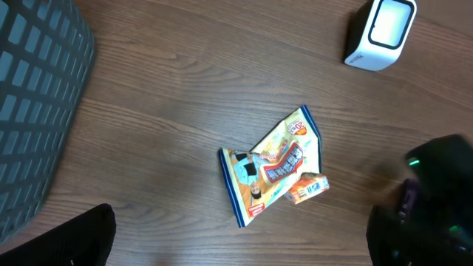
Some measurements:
the yellow packet located at (263, 171) along-axis offset from fingertips: 0.28 m.
left or right from the fingertips to the yellow packet located at (263, 171): Right.
